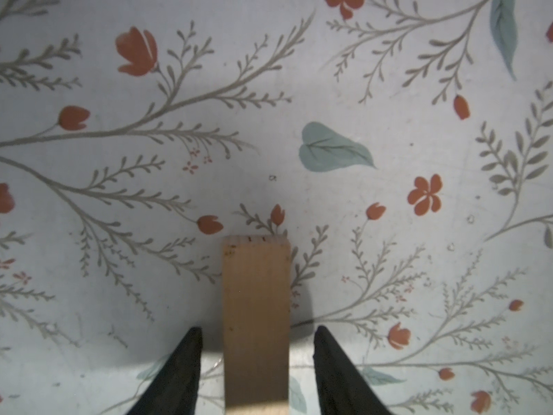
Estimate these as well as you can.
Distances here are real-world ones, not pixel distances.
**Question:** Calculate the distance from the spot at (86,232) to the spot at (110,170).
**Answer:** It comes to 2.4 cm.

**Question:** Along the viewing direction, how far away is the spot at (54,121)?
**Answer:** It's roughly 7.7 cm from the lens.

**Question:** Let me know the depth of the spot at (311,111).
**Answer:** Somewhere near 9.2 cm.

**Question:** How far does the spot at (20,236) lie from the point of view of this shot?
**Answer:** The depth is 7.8 cm.

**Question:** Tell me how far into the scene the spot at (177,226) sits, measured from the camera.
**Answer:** It's roughly 8.8 cm from the lens.

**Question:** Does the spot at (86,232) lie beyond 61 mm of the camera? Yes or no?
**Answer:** yes

